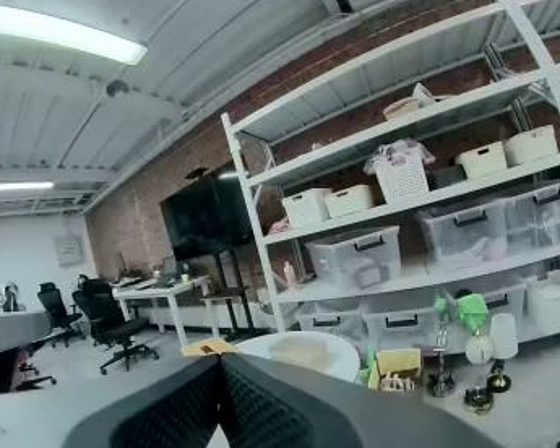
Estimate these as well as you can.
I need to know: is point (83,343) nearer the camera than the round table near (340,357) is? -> No.
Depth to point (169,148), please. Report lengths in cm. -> 280.2 centimetres.
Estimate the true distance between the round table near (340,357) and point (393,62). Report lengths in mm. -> 1638 millimetres.
